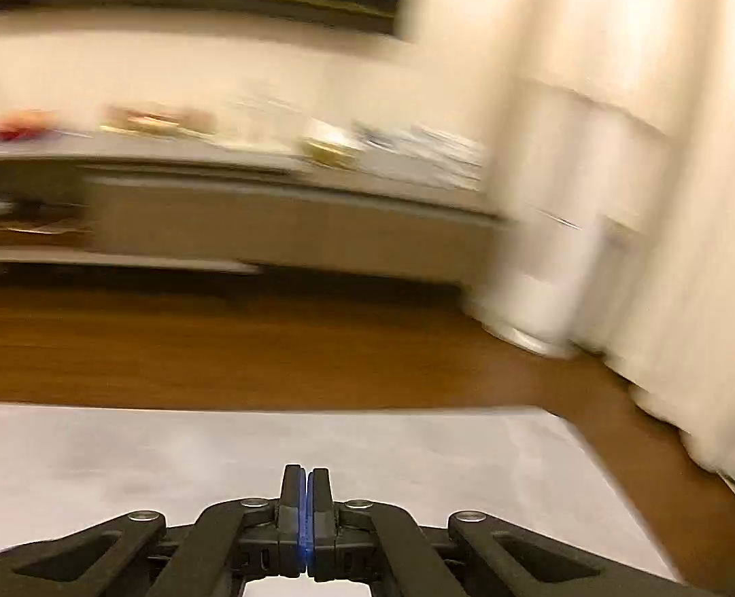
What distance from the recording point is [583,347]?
169.2 centimetres

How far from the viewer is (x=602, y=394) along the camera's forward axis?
1.50 meters

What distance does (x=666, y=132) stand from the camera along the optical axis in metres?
1.29

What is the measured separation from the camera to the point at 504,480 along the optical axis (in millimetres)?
357

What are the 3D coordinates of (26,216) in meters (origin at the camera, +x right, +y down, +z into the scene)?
(-0.949, -0.264, 1.195)

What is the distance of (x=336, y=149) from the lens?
1.44m

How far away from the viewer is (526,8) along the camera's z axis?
1.46 m

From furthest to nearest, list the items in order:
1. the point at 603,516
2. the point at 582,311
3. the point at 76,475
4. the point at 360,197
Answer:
the point at 582,311
the point at 360,197
the point at 603,516
the point at 76,475

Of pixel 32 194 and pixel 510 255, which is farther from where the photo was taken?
pixel 510 255

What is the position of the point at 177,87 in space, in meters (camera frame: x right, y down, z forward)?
(-0.541, -0.641, 1.344)

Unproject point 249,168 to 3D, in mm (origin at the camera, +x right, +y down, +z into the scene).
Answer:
(-290, -333, 1228)

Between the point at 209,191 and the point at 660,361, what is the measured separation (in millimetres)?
1452

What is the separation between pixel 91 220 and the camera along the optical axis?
3.945 feet

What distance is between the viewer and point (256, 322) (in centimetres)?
137.4

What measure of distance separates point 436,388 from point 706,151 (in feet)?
3.67

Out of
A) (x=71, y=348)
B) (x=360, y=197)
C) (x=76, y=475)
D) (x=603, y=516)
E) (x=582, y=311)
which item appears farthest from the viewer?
(x=582, y=311)

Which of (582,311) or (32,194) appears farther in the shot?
(582,311)

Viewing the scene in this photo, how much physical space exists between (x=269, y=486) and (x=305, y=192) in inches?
41.02

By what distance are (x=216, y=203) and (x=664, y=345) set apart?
1413 mm

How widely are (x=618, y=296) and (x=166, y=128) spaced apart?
152.2 centimetres

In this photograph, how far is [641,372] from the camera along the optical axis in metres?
1.53

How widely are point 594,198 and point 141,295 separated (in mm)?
1354

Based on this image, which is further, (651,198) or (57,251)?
(651,198)
